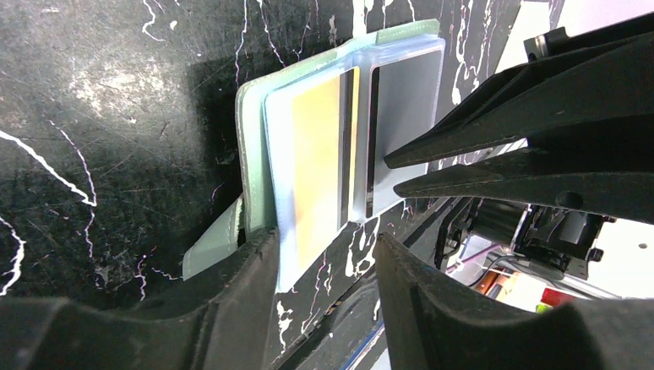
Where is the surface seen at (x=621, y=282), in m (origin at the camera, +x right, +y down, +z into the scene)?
(0.299, 0.099, 0.360)

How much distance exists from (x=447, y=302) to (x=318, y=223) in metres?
0.106

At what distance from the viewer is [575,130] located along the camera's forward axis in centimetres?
15.5

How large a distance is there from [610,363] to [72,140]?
0.114 meters

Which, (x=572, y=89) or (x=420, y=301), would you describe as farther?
(x=572, y=89)

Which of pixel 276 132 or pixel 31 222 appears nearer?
pixel 31 222

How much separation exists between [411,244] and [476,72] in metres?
0.171

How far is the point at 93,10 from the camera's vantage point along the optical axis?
3.51 inches

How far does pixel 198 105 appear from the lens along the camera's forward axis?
12.0cm

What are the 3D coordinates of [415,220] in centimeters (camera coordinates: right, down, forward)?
(8.1, 3.2, 33.2)

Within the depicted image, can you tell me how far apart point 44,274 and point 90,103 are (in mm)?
49

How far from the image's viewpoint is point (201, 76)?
0.386 ft

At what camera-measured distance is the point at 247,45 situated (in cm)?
12.8

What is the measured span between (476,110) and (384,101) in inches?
1.99

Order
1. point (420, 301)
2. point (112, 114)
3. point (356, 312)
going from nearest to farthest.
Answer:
point (420, 301), point (112, 114), point (356, 312)

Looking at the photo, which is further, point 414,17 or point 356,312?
point 356,312

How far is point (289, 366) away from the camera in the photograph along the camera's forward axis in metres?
0.242

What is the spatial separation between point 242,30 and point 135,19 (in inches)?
1.39

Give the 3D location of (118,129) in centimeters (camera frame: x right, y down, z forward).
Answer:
(-5.8, -1.6, 10.3)

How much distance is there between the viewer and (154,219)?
4.76 inches

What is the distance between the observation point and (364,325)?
0.328m

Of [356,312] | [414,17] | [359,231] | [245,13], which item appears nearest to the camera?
[245,13]

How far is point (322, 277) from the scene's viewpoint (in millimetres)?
227
